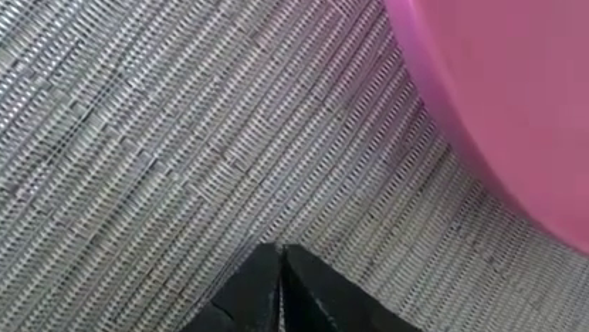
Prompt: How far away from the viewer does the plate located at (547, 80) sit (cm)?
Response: About 13.8 cm from the camera.

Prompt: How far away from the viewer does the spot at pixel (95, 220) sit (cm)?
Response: About 8.9 cm from the camera.

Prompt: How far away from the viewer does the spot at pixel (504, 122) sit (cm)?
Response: About 12.8 cm from the camera.

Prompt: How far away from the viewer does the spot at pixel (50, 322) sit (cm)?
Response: About 8.7 cm from the camera.

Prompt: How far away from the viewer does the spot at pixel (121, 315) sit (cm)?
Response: About 9.3 cm from the camera.

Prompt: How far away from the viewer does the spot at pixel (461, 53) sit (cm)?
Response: About 12.1 cm from the camera.

